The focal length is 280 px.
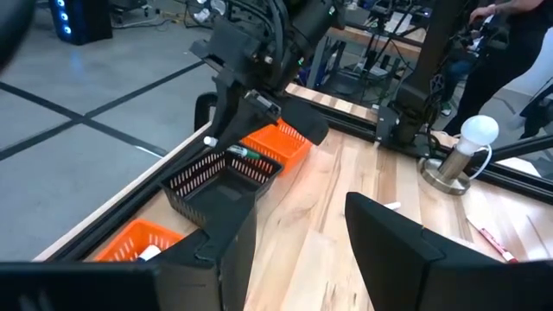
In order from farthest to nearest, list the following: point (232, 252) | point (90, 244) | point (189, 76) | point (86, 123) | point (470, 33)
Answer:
1. point (189, 76)
2. point (86, 123)
3. point (470, 33)
4. point (90, 244)
5. point (232, 252)

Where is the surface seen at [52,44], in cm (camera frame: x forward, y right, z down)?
(275.1, -224.7, -112.9)

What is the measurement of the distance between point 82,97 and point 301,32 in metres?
2.417

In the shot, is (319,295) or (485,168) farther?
(485,168)

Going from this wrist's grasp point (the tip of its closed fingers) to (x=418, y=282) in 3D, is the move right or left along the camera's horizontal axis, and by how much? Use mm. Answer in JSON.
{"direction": "right", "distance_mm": 21}

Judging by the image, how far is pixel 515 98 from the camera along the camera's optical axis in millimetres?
3253

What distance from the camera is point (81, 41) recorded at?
112.75 inches

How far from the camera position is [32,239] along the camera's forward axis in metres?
1.187

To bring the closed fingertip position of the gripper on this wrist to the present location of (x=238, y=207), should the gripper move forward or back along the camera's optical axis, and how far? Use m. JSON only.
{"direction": "back", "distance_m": 0.020}

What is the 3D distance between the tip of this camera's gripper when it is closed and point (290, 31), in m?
0.226

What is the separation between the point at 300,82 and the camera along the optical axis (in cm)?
239.2

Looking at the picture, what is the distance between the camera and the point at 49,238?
3.950 feet

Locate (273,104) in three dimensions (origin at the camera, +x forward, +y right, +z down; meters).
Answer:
(0.292, -0.005, -0.055)

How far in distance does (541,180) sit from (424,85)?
14.49 inches

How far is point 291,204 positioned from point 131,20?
165.08 inches

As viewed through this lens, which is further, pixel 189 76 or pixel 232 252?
pixel 189 76

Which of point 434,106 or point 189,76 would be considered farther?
point 189,76

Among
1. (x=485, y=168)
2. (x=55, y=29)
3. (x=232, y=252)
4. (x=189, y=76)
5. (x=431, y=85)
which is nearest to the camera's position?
(x=232, y=252)

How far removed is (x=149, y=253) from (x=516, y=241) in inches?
22.99

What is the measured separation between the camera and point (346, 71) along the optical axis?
2.911m

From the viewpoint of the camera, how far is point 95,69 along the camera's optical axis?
8.268 feet

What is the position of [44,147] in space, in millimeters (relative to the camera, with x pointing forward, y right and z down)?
(1631, -1378, -64)

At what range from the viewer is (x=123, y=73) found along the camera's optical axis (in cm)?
254.7

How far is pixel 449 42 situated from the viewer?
47.5 centimetres

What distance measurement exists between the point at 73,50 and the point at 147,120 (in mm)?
1505

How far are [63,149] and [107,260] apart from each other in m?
1.777

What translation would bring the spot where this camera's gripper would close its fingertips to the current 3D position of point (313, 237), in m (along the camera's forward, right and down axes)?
(0.298, 0.041, 0.096)
